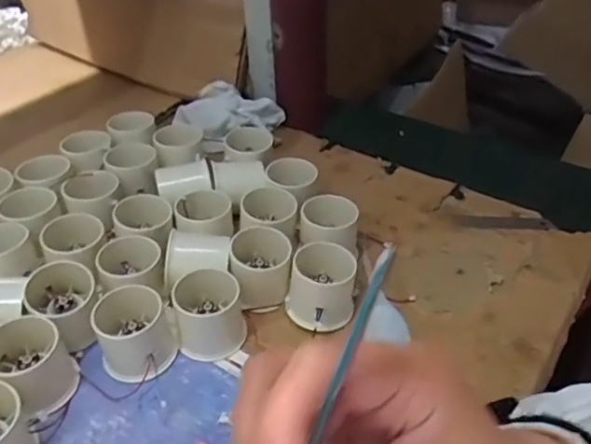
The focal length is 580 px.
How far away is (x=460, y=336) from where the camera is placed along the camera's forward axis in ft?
1.524

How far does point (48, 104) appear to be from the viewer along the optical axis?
0.774 m

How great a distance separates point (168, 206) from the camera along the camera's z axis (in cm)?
52.5

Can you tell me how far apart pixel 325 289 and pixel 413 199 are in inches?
8.09

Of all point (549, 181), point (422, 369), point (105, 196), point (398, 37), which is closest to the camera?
point (422, 369)

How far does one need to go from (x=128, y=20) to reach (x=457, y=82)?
2.118ft

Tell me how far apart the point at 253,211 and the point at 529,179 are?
12.52 inches

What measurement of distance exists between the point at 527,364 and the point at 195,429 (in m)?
0.254

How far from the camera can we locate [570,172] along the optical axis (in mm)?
636

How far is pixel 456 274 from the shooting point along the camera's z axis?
0.521 metres

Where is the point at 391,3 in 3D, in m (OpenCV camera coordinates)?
(0.177, -0.400, 1.064)

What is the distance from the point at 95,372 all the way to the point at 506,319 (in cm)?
32.9

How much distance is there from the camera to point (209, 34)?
723 millimetres

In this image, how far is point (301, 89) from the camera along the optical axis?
72.1cm

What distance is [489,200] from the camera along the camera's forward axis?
603 millimetres

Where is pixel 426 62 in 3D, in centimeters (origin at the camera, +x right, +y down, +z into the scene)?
(24.4, -29.8, 108.4)

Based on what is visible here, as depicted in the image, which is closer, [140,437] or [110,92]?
[140,437]

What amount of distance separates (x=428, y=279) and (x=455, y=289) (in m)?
0.025

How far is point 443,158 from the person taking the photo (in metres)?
0.693

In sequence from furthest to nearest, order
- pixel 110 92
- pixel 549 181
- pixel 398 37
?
1. pixel 398 37
2. pixel 110 92
3. pixel 549 181

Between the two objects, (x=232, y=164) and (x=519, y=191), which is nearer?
(x=232, y=164)

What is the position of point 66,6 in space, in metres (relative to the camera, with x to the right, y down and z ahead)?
(-0.325, -0.306, 0.826)

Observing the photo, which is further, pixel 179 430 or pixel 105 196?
pixel 105 196
